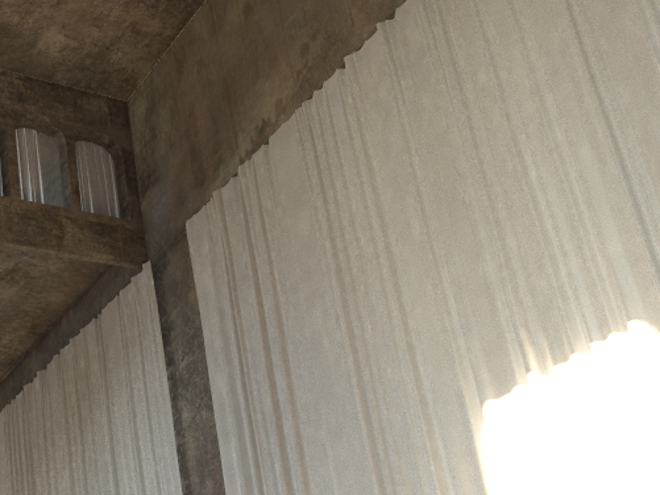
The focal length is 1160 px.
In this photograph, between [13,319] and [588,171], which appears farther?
[13,319]

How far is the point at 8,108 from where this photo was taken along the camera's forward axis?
15609mm

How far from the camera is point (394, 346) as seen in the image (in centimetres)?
1104

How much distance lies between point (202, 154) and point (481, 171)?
5.43 metres

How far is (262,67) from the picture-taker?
14.1 metres

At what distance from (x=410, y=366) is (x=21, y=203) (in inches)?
258

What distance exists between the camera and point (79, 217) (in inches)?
607

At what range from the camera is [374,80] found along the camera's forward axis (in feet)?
39.4

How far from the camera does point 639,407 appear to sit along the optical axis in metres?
8.73

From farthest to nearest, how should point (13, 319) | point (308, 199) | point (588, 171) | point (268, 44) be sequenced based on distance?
point (13, 319) > point (268, 44) > point (308, 199) > point (588, 171)

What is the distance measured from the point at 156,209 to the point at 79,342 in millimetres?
2487

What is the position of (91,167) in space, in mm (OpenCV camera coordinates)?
(-3405, -1135, 16489)

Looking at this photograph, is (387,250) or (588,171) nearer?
(588,171)

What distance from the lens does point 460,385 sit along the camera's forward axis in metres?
10.2

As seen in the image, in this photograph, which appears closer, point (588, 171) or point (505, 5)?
point (588, 171)

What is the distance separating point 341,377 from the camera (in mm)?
11629

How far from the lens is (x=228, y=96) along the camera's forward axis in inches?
577

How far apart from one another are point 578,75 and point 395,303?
2.70 meters

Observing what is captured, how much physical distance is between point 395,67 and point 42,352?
8962 millimetres

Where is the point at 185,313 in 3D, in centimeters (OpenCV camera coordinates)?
(-185, 85, 1470)

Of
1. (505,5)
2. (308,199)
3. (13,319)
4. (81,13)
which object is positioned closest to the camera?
(505,5)

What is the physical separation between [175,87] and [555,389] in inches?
323

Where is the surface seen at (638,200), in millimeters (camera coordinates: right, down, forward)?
(2338, -341, 9104)
